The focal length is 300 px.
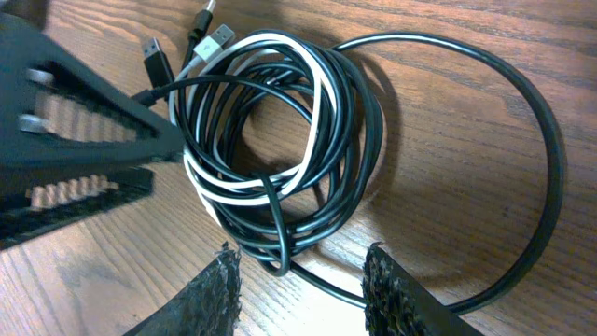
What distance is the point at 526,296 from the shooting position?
0.116 metres

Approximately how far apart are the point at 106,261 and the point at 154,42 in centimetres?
17.7

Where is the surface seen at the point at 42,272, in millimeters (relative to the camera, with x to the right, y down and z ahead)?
(-244, 102, 289)

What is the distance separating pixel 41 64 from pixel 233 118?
0.099 metres

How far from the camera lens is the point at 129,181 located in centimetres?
18.0

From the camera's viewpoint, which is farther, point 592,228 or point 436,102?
point 436,102

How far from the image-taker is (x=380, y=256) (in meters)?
0.088

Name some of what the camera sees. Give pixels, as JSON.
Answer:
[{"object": "thin black cable", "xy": [359, 140]}, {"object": "white cable", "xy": [312, 111]}]

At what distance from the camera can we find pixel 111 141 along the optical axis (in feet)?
0.426

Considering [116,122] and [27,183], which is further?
[116,122]

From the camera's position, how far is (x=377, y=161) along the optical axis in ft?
0.508

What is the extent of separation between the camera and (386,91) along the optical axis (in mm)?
160

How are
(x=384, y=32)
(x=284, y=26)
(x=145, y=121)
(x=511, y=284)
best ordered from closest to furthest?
(x=511, y=284)
(x=145, y=121)
(x=384, y=32)
(x=284, y=26)

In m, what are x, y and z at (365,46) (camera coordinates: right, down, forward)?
(0.040, -0.068, 0.172)

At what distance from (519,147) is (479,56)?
1.83 inches

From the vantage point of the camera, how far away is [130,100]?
136mm

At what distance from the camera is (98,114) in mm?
129

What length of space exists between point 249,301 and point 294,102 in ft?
0.383
